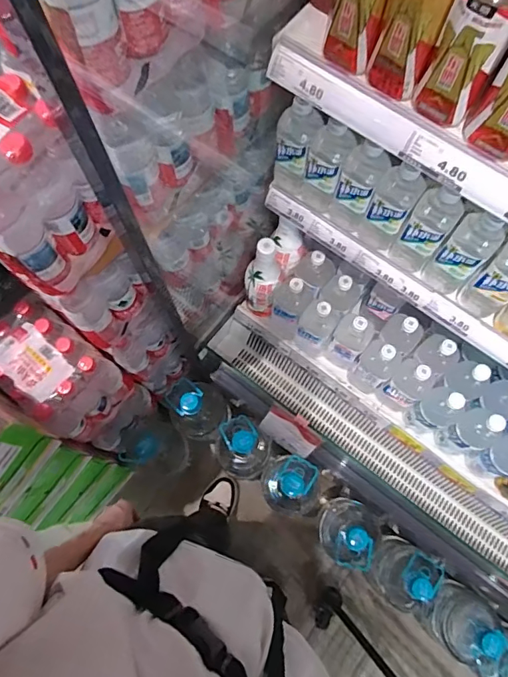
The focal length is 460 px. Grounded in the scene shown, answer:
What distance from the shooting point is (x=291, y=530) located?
54.83 inches

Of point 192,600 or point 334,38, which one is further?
point 334,38

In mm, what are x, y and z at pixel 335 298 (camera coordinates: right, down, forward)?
(187, -92, 1053)

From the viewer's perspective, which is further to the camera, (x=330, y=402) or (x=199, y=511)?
(x=199, y=511)

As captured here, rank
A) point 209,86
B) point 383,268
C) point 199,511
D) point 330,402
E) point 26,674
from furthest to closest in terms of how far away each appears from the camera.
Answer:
point 199,511, point 330,402, point 383,268, point 209,86, point 26,674

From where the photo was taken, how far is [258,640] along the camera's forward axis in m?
0.50

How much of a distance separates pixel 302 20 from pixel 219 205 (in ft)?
1.08

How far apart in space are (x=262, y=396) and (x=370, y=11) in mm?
952

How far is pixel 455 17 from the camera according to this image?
0.45 meters

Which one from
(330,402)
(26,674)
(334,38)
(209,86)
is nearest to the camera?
(26,674)

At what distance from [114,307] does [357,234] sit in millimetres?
453

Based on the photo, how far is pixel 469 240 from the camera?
67.8 centimetres

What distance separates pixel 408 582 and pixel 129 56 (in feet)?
3.89

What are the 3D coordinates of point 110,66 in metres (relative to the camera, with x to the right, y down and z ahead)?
(-0.148, -0.280, 0.471)

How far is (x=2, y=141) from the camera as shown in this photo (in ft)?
1.67

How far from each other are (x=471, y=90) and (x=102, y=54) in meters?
0.40

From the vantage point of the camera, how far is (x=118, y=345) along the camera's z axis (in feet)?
3.01

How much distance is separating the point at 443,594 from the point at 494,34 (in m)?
1.21

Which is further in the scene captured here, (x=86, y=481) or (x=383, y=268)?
(x=86, y=481)

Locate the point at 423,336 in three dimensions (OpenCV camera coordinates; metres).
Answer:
(0.385, -0.004, 1.039)

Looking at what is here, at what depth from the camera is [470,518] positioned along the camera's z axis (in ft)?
3.67

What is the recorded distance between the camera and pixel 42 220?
0.57m

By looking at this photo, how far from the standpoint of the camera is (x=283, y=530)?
1.39 metres
